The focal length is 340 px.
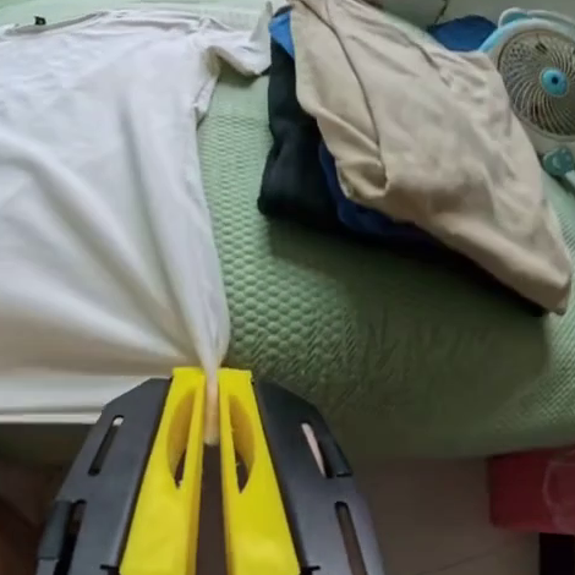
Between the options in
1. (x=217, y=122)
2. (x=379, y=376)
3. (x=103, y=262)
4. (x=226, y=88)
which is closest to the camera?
(x=103, y=262)

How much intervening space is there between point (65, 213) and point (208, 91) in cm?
19.5

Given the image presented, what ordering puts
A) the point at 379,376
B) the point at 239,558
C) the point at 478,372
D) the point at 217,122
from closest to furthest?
the point at 239,558 < the point at 379,376 < the point at 478,372 < the point at 217,122

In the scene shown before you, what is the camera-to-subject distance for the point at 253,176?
25.7 cm

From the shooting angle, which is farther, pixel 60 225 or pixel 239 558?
pixel 60 225

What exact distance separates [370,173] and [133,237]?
135 millimetres

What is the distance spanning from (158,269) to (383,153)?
13.6 centimetres

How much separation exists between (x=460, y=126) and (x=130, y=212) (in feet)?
0.773

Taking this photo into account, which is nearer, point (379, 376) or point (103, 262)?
point (103, 262)

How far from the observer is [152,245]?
189mm

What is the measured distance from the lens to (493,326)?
258 millimetres

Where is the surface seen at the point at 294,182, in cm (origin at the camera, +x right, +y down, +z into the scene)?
(0.6, -6.6, 21.9)

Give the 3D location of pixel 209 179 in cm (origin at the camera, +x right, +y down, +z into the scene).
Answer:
(-5.2, -7.9, 24.0)

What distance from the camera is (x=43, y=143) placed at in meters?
0.222

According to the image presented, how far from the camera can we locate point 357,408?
0.213 m

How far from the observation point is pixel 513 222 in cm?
24.2

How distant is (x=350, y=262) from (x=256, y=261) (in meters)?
0.062

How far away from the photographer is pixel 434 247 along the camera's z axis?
0.225m

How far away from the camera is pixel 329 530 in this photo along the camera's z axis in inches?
2.32

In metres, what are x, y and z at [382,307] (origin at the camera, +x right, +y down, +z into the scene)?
(0.062, 0.011, 0.224)

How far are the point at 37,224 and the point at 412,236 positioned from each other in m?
0.234

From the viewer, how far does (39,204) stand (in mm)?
190

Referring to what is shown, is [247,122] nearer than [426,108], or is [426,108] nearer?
[426,108]
